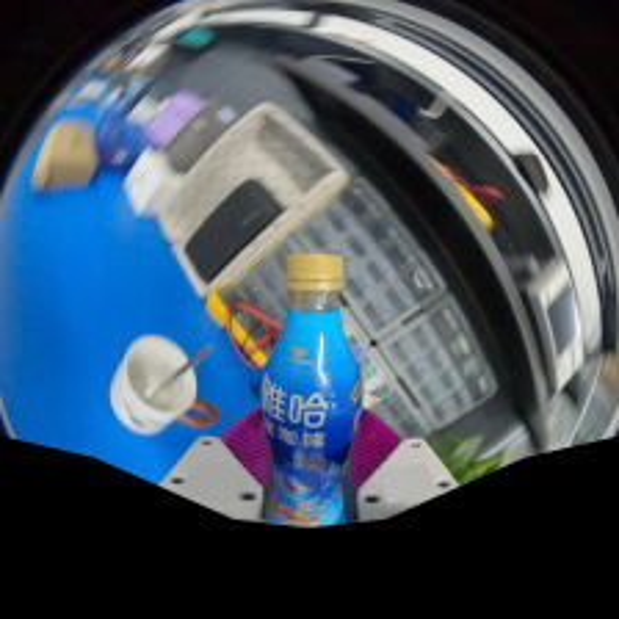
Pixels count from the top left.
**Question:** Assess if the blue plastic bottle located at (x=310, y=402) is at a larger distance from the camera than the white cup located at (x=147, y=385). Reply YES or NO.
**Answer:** NO.

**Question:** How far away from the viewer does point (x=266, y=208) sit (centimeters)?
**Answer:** 38.1 cm.

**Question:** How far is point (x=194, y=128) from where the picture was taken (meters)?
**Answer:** 0.401 m.

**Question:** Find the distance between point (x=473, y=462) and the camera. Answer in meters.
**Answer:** 0.317 m.

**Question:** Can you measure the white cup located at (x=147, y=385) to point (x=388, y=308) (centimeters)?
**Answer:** 42.1 cm.

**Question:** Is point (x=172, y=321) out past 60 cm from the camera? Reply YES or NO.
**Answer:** NO.

